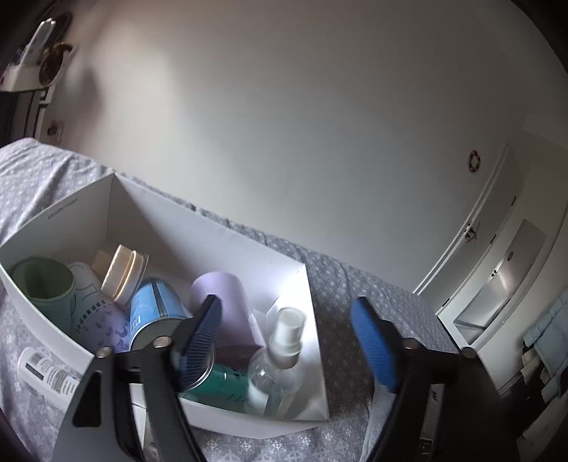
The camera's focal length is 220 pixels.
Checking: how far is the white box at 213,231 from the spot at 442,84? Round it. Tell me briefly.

It's about 158 cm.

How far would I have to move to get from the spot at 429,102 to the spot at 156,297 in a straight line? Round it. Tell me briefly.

Around 152 cm.

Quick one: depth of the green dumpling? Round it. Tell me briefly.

I can't answer that: there isn't a green dumpling in the photo.

